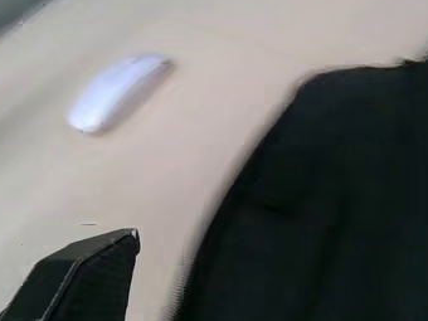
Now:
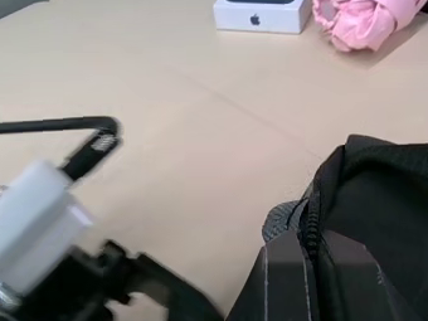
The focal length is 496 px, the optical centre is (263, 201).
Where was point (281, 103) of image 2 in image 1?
[271, 26]
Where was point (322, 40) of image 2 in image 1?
out of view
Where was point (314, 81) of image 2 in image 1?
[300, 2]
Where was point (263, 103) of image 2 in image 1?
[256, 30]
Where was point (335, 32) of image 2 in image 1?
out of view
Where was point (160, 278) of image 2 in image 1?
moved
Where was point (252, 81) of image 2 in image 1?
[247, 14]
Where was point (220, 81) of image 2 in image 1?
[220, 19]
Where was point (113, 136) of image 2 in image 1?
moved
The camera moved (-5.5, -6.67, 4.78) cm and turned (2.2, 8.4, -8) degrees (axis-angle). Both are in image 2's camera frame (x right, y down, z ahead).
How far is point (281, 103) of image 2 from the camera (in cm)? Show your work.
Match in image 1: (271, 26)
Lens distortion: small
With the camera's turn undone = (271, 26) rotated by (-2.2, -8.4, 8) degrees = (221, 44)
Disparity in x = 221 − 281 = -60 px
Pixels from centre = 221 − 263 = -42 px
Depth = (focal length × move right − pixels from centre × move ahead) / disparity = (496 × (-5.5) − (-42) × 4.78) / (-60) = (-2728 − (-200.76)) / (-60) = -2527.24 / (-60) = 42.1 cm
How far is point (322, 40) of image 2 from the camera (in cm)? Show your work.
Match in image 1: out of view, so can't triangulate
Depth ≈ 49.9 cm
